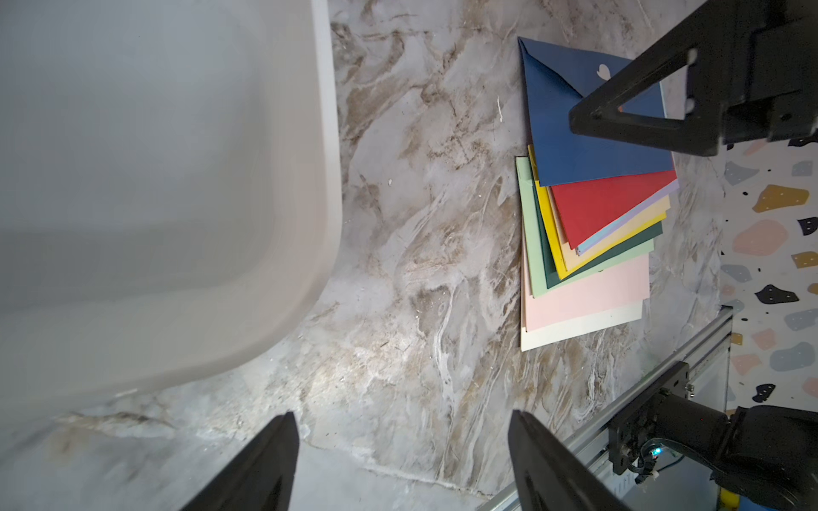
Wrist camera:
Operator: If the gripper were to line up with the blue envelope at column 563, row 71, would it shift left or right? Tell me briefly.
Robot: Right.
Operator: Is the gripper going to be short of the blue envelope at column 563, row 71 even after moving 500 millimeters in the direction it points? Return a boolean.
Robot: False
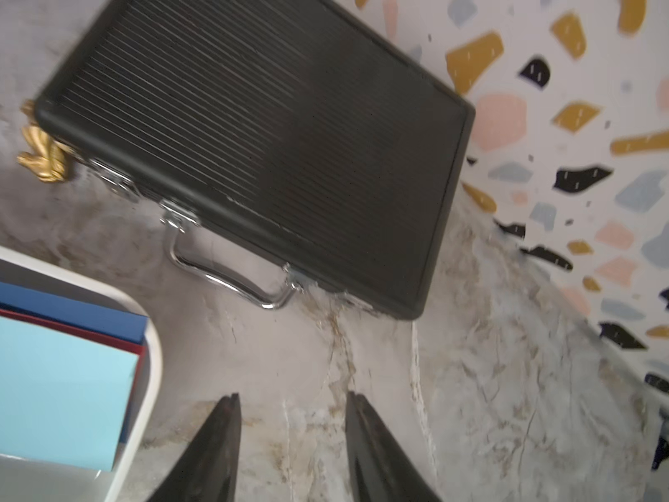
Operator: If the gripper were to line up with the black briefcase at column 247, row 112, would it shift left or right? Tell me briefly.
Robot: Left.
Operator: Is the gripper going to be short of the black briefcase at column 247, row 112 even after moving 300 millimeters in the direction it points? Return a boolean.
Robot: False
